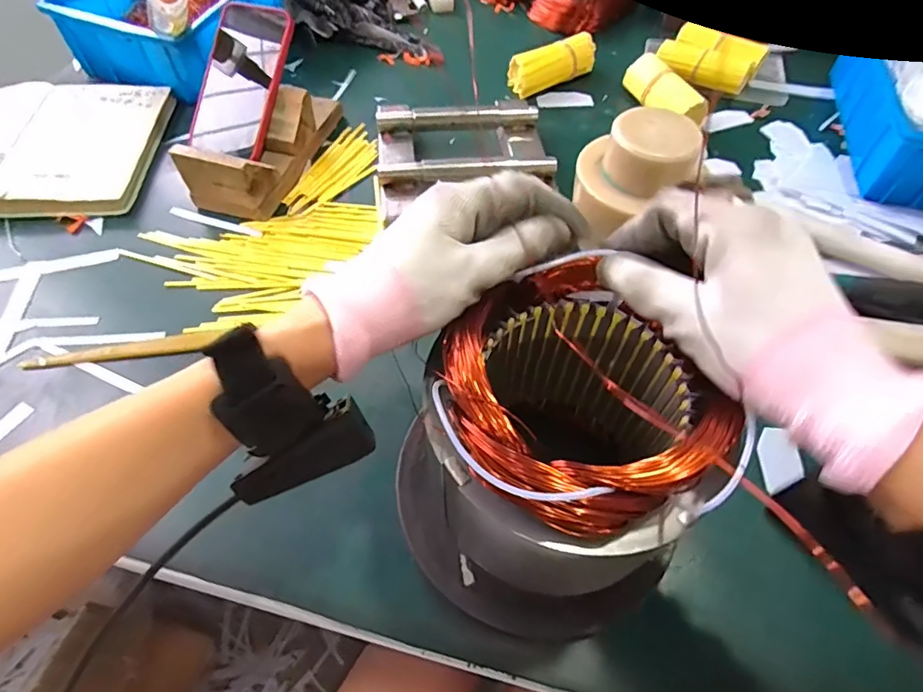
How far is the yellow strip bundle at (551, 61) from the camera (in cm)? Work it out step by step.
Opposite edges: (506, 82), (596, 49)
True span ≈ 12.4 cm
Span in pixels = √((596 − 506)² + (82 − 49)²) = 96 px
Focal length ≈ 520 px
Distance = focal length × true span / span in pixels = 520 × 12.4 / 96 = 67.2 cm
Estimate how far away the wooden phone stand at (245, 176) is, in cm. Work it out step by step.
Opposite edges: (189, 194), (342, 108)
True span ≈ 19.0 cm
Span in pixels = √((342 − 189)² + (194 − 108)²) = 176 px
Distance = focal length × true span / span in pixels = 520 × 19.0 / 176 = 56.1 cm
